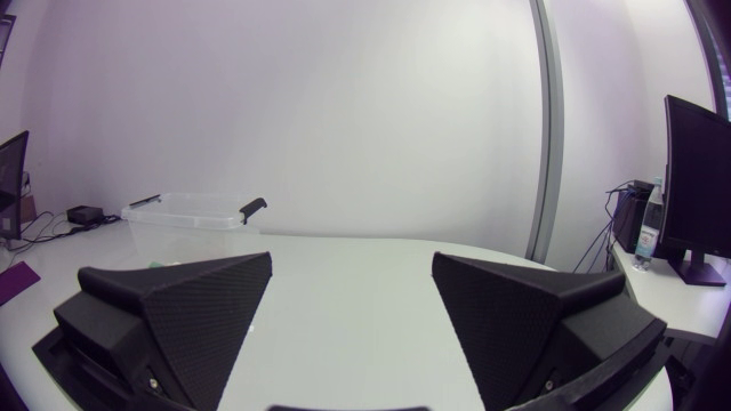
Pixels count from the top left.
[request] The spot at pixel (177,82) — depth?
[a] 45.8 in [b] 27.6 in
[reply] b
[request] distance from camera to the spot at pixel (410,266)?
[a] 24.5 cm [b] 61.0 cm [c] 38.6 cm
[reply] b
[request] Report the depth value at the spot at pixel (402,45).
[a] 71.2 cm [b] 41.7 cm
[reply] a
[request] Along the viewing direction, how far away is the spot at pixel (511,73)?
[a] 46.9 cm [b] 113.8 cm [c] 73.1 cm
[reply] c
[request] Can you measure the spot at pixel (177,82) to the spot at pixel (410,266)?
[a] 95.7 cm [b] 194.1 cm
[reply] a
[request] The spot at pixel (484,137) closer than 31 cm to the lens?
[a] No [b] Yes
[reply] a
